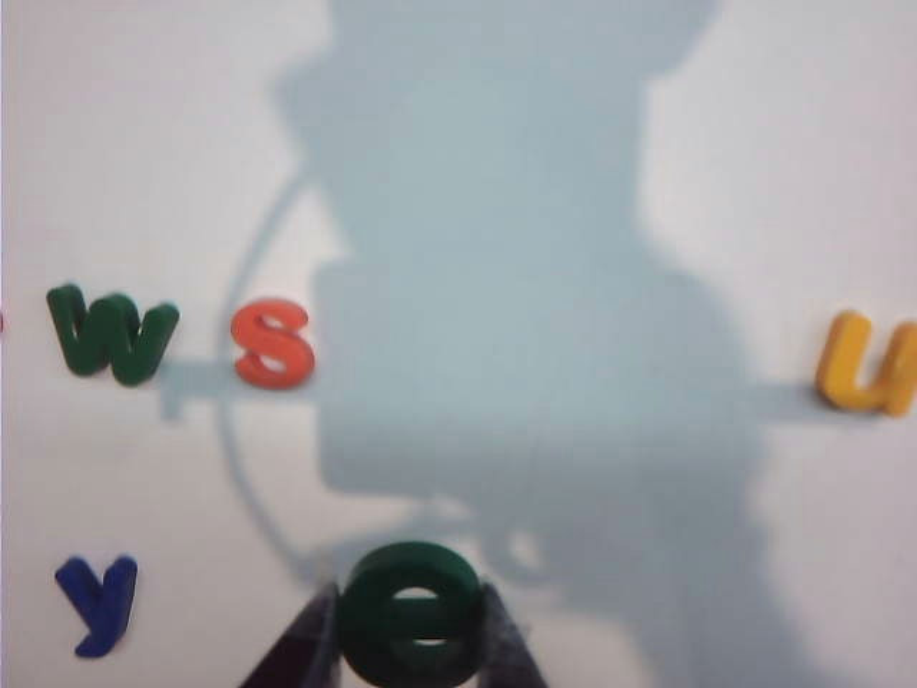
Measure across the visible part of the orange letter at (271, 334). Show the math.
Actual size ≈ 2.3 cm
Edge pixels: (267, 300), (278, 388)
Size in the image = √((278 − 267)² + (388 − 300)²) = 89 px
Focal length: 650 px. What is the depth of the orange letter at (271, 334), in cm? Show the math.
Distance from the camera = focal length × actual size / size in the image = 650 × 2.3 / 89 = 16.8 cm
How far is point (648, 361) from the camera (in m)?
0.166
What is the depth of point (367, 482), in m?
0.181
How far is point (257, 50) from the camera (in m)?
0.154
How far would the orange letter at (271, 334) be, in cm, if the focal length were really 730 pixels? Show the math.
Distance from the camera = focal length × actual size / size in the image = 730 × 2.3 / 89 = 18.9 cm
